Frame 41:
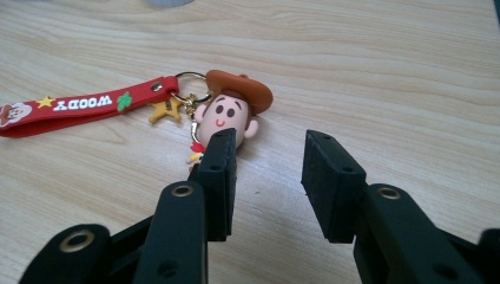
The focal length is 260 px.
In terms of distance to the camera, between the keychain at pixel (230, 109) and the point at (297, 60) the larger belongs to the point at (297, 60).
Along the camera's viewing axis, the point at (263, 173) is 6 inches out.
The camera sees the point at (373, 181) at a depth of 6 inches.
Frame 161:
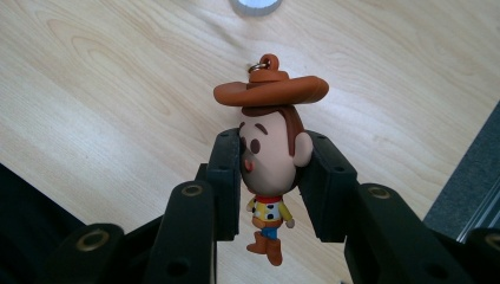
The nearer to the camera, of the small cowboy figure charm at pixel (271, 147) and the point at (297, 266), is the small cowboy figure charm at pixel (271, 147).
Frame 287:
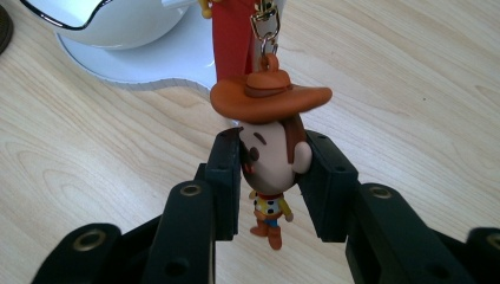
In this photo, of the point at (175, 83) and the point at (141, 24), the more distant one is the point at (175, 83).
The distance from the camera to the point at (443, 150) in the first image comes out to 6 inches.
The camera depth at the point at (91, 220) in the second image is 10 inches.
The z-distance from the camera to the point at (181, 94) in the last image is 9 inches.
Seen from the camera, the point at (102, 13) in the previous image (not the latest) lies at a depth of 10 inches.
